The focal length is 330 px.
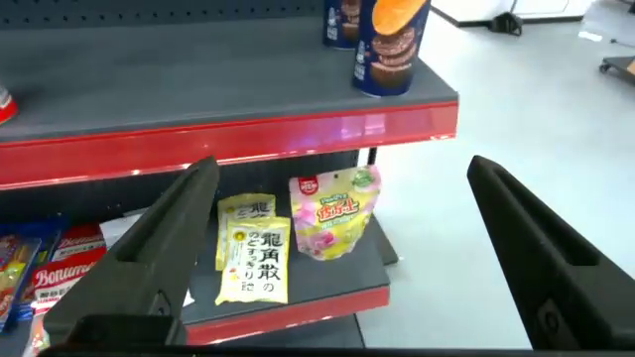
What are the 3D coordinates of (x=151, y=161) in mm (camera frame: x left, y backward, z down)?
(154, -306, -18)

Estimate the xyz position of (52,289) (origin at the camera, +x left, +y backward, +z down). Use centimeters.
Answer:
(47.8, -59.2, 19.8)

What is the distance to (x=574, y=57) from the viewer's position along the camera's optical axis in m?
2.972

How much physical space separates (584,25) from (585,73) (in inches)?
52.87

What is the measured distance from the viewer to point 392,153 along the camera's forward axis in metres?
1.870

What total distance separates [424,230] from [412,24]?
1.317 m

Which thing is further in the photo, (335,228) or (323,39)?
(335,228)

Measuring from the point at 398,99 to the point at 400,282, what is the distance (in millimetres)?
1103

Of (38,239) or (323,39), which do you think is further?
(38,239)

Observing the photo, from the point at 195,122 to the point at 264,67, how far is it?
13.5 centimetres

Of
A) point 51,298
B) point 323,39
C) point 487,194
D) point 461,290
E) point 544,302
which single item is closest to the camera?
point 544,302

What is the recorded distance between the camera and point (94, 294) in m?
0.069

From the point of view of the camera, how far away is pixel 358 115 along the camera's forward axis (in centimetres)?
34.2

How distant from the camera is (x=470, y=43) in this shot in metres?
3.057

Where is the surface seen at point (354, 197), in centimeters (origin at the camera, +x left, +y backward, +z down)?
(-7.4, -62.5, 3.4)

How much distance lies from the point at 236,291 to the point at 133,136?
411 mm

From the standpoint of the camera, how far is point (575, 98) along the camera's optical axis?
2.450 m

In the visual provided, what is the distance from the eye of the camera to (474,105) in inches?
90.09

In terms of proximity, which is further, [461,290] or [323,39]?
[461,290]

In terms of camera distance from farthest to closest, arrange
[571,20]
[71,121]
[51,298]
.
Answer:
[571,20]
[51,298]
[71,121]

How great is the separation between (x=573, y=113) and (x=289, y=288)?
2.601 meters

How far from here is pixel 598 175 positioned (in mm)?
1868

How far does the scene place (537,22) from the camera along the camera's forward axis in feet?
11.975
